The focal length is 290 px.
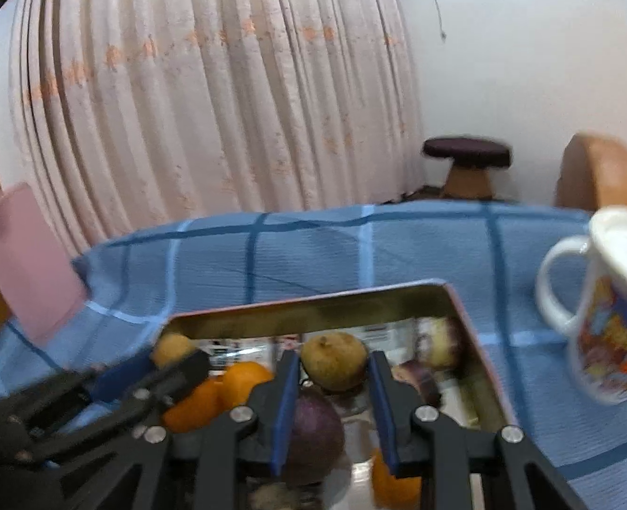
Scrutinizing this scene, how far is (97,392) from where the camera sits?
0.341ft

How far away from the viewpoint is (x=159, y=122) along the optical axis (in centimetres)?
95.1

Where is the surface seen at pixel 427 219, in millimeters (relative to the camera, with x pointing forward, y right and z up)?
(219, 91, 30)

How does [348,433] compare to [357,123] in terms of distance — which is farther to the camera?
[357,123]

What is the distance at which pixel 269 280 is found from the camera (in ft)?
0.83

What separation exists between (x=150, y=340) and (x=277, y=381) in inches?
8.09

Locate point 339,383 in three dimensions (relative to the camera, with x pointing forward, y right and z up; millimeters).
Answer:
(111, 11, -53)

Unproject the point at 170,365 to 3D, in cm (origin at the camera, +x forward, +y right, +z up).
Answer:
(11.6, -6.8, -5.0)

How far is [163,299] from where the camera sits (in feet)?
0.96

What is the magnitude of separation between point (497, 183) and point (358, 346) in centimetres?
245.8

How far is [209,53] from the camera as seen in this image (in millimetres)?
987

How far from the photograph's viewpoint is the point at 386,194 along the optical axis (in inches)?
82.78

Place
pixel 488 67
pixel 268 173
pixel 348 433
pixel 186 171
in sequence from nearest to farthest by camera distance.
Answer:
pixel 348 433, pixel 186 171, pixel 268 173, pixel 488 67

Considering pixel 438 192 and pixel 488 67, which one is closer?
pixel 488 67

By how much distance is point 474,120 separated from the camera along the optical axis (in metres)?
1.86

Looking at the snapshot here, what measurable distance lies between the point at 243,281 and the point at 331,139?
58.94 inches

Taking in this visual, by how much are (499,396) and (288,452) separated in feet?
0.30

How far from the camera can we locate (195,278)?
0.28m

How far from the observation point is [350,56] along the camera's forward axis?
5.070 feet

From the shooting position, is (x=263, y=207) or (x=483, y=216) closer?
(x=483, y=216)

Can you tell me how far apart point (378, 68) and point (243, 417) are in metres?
2.17

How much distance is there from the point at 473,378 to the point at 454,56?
2.47 m

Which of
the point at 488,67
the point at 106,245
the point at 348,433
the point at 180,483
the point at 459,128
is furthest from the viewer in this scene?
the point at 459,128
